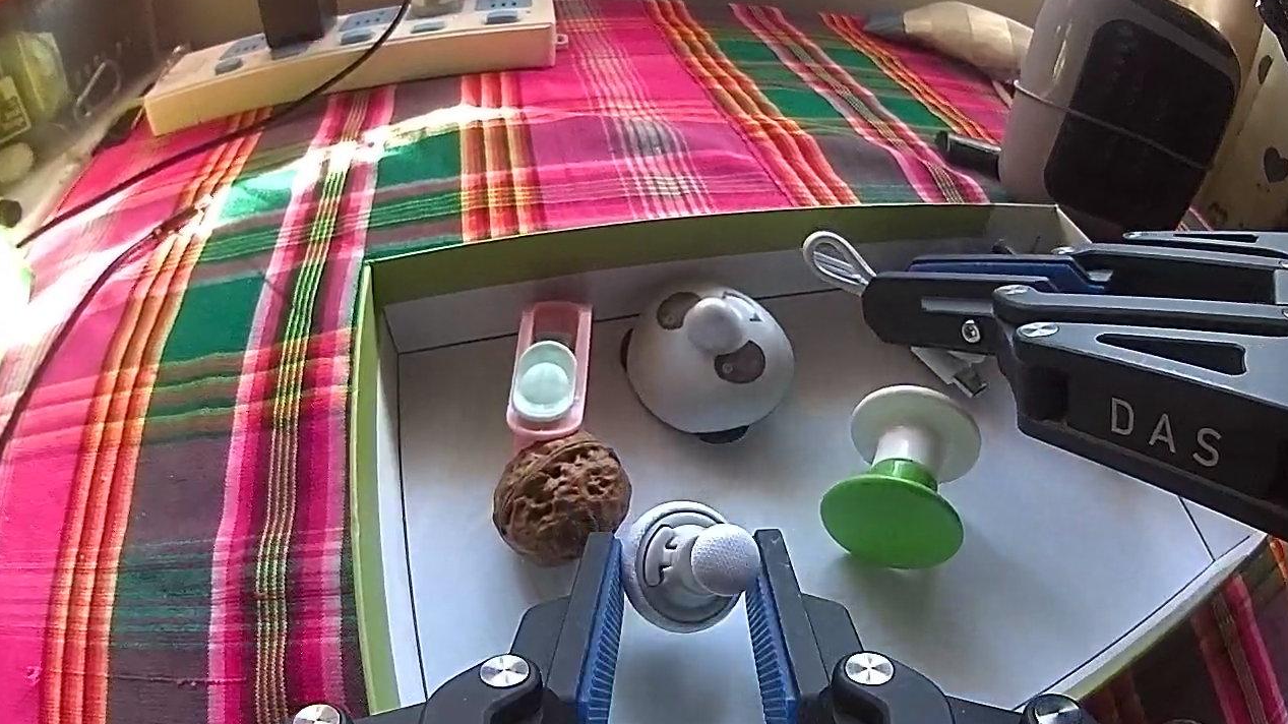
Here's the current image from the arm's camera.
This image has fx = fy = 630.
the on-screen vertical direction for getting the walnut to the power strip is up
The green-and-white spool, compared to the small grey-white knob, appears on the right side in the image.
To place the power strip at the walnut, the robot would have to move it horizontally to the right in the image.
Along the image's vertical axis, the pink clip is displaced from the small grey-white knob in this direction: up.
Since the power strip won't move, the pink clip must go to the left in the image to meet it.
